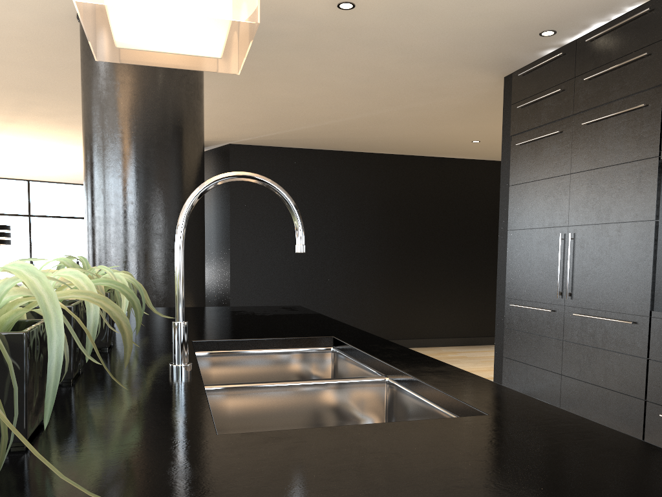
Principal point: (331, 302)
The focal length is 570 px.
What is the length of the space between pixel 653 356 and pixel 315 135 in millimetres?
4744

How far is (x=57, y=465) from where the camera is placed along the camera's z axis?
2.18ft

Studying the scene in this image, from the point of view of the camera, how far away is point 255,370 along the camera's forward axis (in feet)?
5.55

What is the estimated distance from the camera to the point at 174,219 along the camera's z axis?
3635 millimetres

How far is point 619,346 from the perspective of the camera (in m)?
3.36

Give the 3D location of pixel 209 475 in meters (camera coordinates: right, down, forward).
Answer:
(-0.14, 0.19, 0.64)

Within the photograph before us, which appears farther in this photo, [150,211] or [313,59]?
[313,59]

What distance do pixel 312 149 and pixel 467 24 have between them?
4273 millimetres

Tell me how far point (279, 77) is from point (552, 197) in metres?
2.31

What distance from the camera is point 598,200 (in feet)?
11.5

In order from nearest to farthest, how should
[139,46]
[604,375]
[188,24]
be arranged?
[188,24]
[139,46]
[604,375]

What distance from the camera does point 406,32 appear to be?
364 centimetres

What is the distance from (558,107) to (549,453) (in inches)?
146

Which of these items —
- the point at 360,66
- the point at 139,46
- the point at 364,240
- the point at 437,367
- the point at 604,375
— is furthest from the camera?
the point at 364,240

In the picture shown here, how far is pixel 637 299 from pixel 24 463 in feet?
10.9

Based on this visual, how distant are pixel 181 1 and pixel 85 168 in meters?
2.02

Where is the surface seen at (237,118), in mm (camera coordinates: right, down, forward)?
(-977, -1934, 5967)

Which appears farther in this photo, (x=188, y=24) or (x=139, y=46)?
(x=139, y=46)

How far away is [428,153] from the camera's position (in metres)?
7.86

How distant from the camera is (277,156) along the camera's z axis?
7504 mm

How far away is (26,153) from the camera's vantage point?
827 centimetres

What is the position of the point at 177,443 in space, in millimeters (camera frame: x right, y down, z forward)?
(-200, 183, 745)

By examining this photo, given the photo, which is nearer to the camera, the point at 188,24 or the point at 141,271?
the point at 188,24
